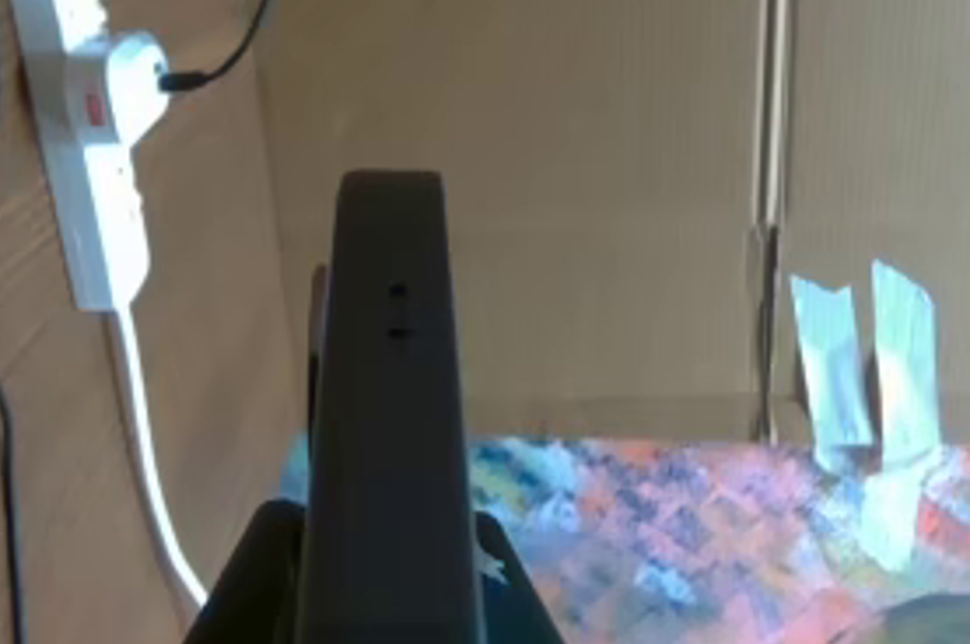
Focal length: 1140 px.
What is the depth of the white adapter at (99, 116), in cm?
58.3
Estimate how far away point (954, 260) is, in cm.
98.1
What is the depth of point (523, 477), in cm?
112.7
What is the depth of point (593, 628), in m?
1.186
